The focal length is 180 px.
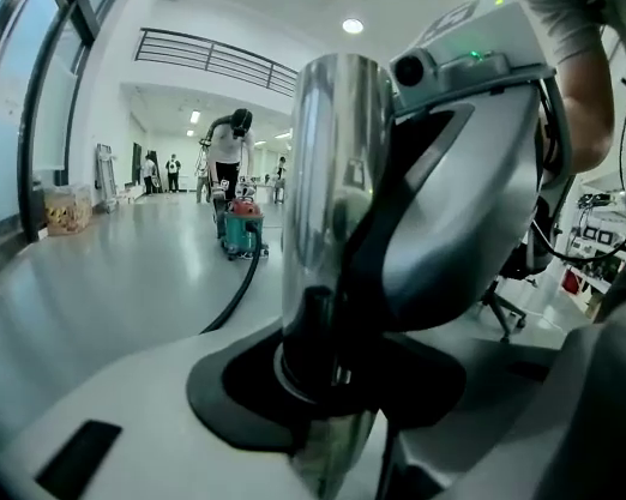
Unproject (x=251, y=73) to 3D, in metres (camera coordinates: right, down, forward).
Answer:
(-1.720, -4.548, 3.379)

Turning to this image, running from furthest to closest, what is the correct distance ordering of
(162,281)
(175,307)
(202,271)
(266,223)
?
(266,223) → (202,271) → (162,281) → (175,307)

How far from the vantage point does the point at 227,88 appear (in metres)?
3.214

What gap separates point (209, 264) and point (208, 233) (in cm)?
85.3

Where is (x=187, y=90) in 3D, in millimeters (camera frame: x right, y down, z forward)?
(-3016, -3592, 2834)

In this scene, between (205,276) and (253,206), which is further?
(253,206)

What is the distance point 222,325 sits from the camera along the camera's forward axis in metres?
0.767

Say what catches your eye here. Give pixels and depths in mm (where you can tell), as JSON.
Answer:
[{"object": "tube", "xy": [333, 164]}, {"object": "hall", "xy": [227, 146]}, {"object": "vacuum cleaner", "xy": [241, 226], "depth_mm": 1378}]

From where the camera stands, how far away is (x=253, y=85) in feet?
11.504

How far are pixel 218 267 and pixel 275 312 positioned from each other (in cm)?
61.6

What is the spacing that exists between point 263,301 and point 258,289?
119 millimetres

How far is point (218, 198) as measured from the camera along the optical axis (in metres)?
1.573

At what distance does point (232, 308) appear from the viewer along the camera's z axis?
0.865m

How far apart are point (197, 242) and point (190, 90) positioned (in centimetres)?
412.0

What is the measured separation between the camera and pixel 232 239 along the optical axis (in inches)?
55.77

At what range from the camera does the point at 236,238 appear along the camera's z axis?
1407 mm

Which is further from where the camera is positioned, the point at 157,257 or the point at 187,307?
the point at 157,257

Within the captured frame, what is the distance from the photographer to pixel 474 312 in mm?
970
